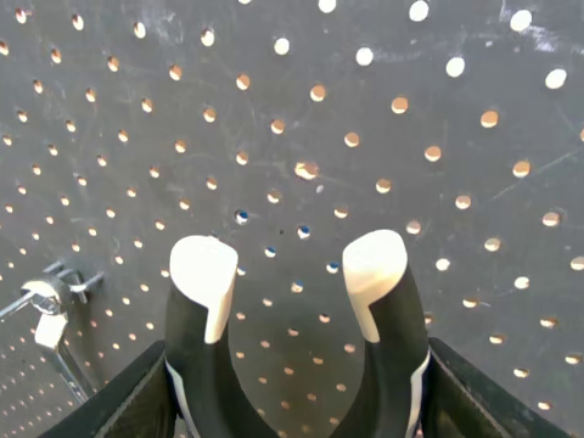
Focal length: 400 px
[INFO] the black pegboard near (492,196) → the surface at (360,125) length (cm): 4.7
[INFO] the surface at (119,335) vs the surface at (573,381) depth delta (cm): 7.8
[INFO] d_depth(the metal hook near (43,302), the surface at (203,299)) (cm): 11.2
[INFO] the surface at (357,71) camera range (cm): 12.3
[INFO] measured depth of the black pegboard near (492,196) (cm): 12.6
